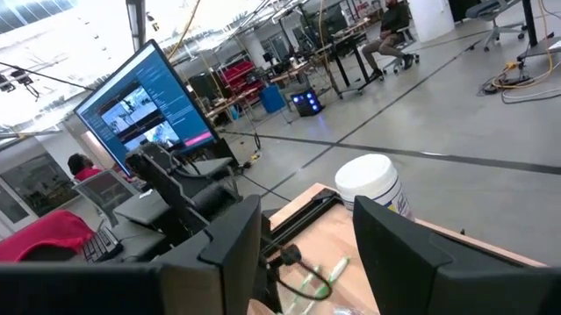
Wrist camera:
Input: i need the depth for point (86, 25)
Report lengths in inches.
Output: It's roughly 159.6 inches from the lens.
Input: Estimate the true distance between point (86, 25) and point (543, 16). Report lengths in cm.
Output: I get 564.9 centimetres.
